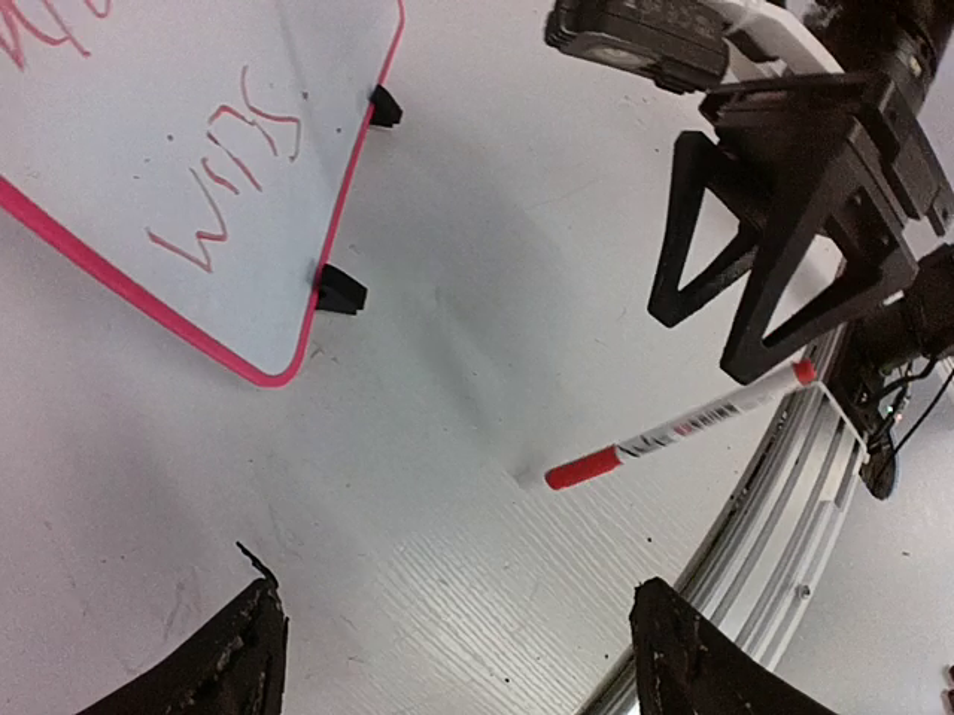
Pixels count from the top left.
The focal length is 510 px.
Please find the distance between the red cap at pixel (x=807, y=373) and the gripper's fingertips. approx. 16.7 cm
